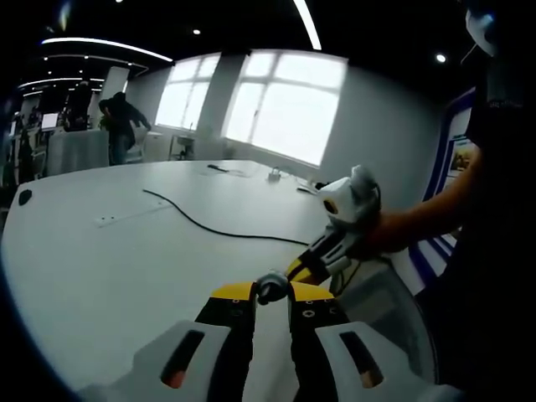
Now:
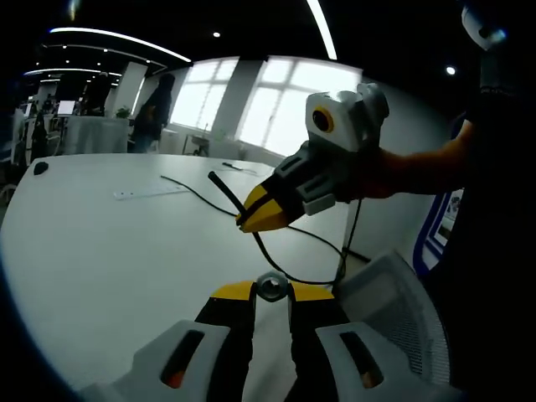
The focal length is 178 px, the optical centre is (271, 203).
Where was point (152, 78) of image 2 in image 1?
[134, 80]
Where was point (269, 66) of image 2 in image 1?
[251, 60]
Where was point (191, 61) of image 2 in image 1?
[173, 60]
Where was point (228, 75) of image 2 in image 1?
[210, 72]
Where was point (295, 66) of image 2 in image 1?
[278, 59]
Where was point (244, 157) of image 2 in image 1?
[230, 155]
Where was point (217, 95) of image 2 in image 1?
[200, 92]
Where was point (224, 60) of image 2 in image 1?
[205, 57]
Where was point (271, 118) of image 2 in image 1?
[257, 113]
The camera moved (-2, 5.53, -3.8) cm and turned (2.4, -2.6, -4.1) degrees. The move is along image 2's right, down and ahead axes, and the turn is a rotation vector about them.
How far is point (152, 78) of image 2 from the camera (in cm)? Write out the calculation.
In image 1: (134, 80)
Lens distortion: too large to triangulate
Depth by eye ≈ 426.3 cm
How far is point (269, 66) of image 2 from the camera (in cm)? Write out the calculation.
In image 1: (251, 60)
Lens distortion: too large to triangulate
Depth by eye ≈ 262.2 cm
